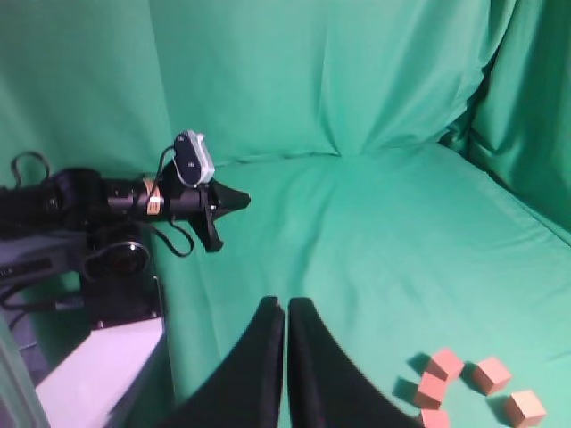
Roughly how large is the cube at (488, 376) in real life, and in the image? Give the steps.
Real span ≈ 4.1 cm
Opposite edges: (478, 384), (504, 366)
Span in the image = √((504 − 478)² + (384 − 366)²) = 32 px
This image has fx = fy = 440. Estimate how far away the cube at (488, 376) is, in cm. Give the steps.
Distance from the camera = focal length × real span / span in the image = 440 × 4.1 / 32 = 56.4 cm
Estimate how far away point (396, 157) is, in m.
1.073
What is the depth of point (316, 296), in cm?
66.9
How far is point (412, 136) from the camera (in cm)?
110.7
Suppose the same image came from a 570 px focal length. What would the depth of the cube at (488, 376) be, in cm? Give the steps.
Distance from the camera = focal length × real span / span in the image = 570 × 4.1 / 32 = 73.0 cm
